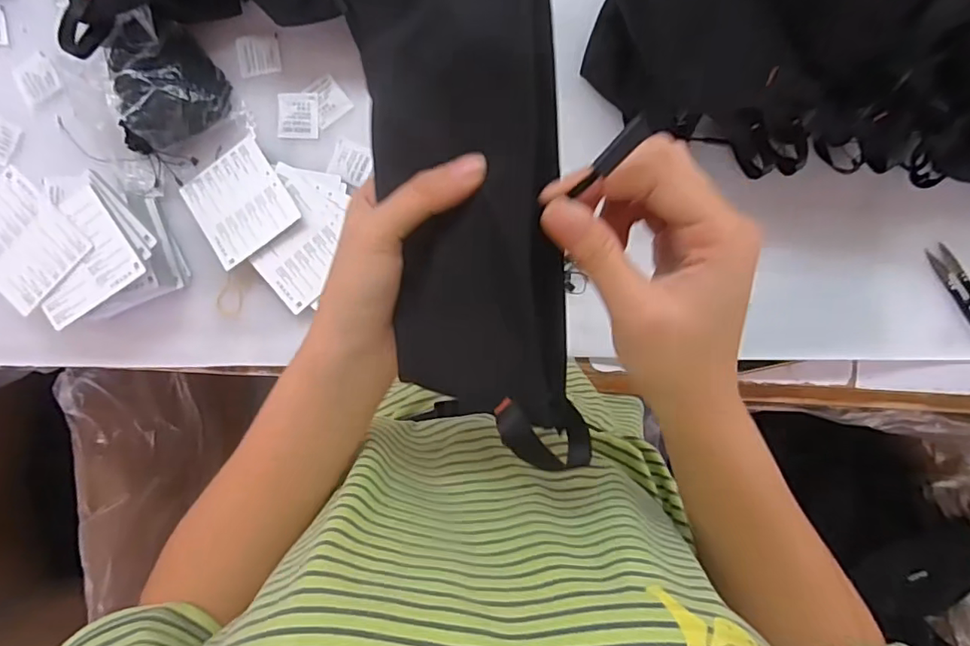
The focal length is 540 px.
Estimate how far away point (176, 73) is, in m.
0.467
